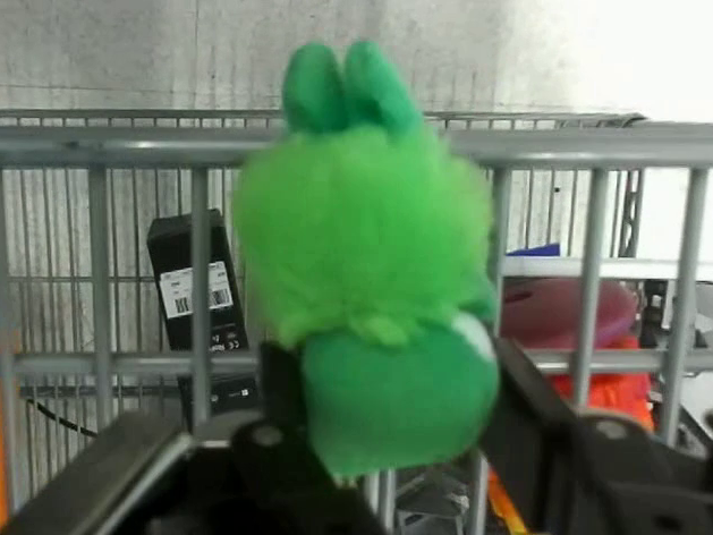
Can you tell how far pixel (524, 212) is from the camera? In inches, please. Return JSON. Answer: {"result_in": 37.0}
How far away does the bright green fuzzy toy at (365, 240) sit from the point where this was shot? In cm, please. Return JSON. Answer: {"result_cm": 15.4}
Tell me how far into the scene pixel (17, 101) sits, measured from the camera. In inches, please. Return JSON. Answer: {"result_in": 32.6}
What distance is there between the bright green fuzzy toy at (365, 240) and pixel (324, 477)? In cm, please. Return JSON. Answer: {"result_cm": 5.1}
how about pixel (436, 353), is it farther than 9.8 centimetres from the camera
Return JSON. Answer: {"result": true}
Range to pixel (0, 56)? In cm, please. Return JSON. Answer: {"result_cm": 81.8}
